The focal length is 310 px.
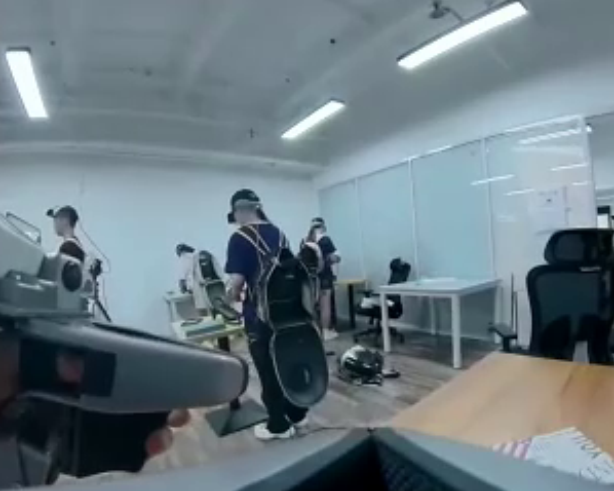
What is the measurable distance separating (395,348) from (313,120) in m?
2.931

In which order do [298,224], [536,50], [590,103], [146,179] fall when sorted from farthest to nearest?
[298,224], [146,179], [536,50], [590,103]

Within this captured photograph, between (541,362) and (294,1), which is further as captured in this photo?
(294,1)

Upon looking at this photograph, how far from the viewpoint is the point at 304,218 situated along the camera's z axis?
547.6 cm

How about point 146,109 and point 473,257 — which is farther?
point 146,109

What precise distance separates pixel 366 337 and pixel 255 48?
3876mm

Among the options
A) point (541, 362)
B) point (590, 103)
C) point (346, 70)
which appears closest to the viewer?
point (541, 362)

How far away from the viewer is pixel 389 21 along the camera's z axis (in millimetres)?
2896

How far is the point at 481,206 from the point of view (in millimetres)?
3052

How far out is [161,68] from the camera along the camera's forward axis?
3766mm

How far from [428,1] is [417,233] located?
8.671ft

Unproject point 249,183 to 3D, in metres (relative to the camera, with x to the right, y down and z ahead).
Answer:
(-0.950, -1.010, 5.125)

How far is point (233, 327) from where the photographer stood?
1.882 metres

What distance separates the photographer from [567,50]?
208.1cm

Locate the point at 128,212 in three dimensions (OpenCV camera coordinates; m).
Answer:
(-2.529, -0.490, 4.238)

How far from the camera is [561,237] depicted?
1.004 meters

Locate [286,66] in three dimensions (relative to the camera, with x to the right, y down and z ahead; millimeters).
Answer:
(-345, -2419, 3993)

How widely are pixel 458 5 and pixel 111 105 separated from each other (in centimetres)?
436.3

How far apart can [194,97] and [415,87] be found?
10.440 ft

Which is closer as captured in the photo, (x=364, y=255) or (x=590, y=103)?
(x=590, y=103)

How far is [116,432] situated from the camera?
5.27 inches

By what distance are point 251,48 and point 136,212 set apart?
2654 mm

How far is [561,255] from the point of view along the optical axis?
1.008 metres
